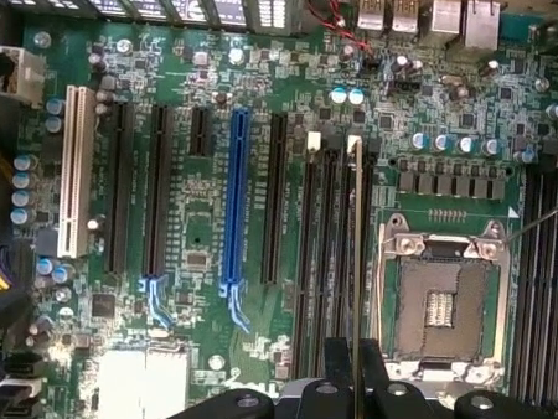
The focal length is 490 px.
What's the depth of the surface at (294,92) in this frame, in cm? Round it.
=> 26cm
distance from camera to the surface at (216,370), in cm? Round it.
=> 27cm
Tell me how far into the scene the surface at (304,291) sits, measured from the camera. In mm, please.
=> 264mm
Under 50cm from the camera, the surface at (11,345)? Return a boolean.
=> true
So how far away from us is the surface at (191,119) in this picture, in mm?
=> 262mm
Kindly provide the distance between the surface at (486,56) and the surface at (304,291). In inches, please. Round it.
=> 6in
